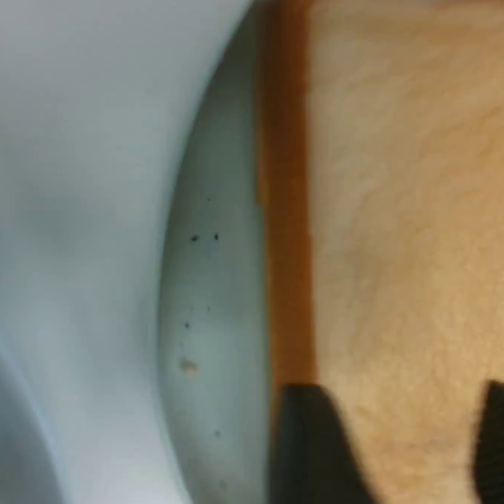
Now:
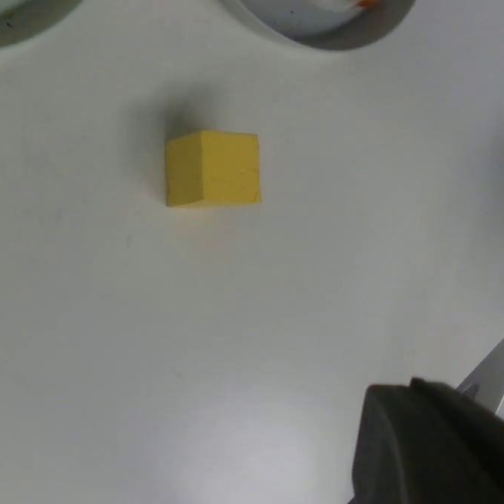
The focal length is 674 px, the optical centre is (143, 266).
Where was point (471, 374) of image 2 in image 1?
out of view
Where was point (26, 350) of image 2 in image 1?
out of view
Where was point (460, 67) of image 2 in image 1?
out of view
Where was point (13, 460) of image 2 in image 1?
out of view
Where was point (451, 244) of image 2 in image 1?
out of view
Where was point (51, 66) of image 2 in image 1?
out of view
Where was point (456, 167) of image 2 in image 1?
out of view
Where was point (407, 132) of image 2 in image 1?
out of view
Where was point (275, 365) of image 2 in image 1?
out of view
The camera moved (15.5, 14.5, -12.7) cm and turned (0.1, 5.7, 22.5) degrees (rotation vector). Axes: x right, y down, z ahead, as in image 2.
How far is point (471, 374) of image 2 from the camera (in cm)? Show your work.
Same point in image 1: out of view, so can't triangulate
Estimated depth ≈ 46.7 cm
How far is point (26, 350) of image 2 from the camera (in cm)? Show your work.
Same point in image 1: out of view, so can't triangulate
Estimated depth ≈ 31.4 cm
